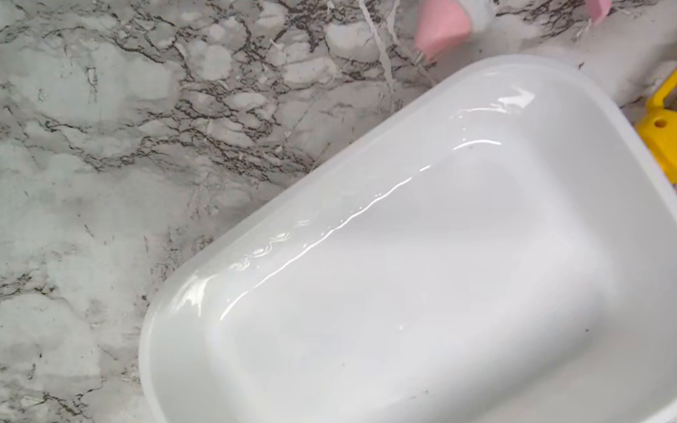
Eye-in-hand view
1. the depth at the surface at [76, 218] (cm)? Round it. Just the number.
27
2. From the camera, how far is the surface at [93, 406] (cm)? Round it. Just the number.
26
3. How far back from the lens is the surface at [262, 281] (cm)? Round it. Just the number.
26
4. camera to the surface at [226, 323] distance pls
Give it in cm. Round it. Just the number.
26
